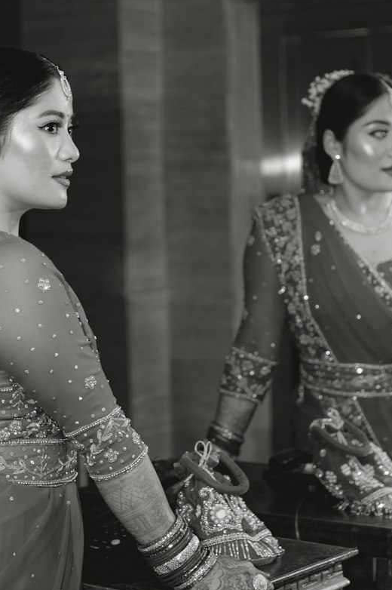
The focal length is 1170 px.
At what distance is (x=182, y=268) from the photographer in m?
2.42

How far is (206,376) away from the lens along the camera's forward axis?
2.41 metres

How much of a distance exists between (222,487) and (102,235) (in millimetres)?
739

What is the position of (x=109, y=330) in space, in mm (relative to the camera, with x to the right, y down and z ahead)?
(-182, 75, 2462)

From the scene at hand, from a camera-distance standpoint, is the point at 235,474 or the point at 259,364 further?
the point at 259,364

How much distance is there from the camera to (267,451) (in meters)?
2.37

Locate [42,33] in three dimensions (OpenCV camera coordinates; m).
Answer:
(-0.32, -0.55, 2.44)

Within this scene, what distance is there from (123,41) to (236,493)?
99 centimetres

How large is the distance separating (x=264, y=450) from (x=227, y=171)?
566mm

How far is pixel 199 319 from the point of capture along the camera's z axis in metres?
2.41

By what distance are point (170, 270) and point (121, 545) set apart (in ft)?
2.00

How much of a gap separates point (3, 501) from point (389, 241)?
34.9 inches

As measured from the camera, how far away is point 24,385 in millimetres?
1782

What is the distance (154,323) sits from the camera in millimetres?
2434

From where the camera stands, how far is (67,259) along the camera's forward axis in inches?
97.8

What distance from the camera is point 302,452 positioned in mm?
2335

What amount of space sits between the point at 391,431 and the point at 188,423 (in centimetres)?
42

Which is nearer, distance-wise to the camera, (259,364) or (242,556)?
(242,556)

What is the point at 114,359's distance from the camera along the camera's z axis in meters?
2.47

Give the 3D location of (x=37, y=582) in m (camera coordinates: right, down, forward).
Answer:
(-0.25, 0.45, 1.87)

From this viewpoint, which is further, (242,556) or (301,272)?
(301,272)
